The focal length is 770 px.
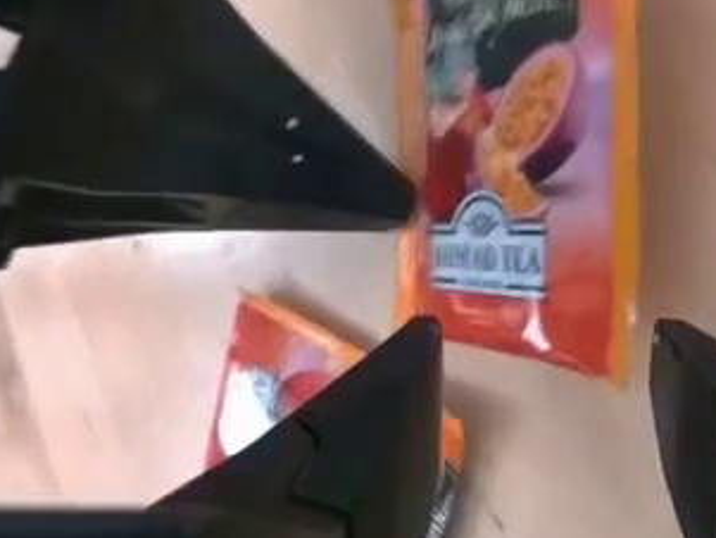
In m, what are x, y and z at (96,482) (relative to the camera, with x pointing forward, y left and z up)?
(0.262, 0.081, -0.067)

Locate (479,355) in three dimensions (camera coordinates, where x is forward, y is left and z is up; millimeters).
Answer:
(145, -23, -16)

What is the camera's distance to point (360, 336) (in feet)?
0.555

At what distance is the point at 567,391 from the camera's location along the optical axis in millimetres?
131

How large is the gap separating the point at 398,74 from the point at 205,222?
0.157 feet

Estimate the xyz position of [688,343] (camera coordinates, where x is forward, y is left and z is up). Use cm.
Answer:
(8.9, -4.0, -0.9)

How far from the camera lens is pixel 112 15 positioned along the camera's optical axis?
0.123 metres

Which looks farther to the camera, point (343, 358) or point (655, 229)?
point (343, 358)

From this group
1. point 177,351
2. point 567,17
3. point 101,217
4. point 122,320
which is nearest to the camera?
point 567,17

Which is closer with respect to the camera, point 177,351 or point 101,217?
point 101,217

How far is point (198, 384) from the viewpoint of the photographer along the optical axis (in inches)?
8.55

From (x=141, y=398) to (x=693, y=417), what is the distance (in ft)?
0.612

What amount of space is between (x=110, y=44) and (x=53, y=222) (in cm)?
3.5

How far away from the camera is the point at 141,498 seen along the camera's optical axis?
24.1 cm

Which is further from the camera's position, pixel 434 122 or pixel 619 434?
pixel 434 122

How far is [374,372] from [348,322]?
3.40 inches

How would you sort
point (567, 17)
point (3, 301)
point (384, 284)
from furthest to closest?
1. point (3, 301)
2. point (384, 284)
3. point (567, 17)

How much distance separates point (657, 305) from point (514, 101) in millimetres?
41

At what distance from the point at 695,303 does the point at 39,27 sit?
0.104 m

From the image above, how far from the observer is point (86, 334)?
26.6 centimetres

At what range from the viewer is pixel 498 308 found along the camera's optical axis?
132 millimetres

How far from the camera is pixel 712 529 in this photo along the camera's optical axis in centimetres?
8.0

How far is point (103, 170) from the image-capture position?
0.404 ft
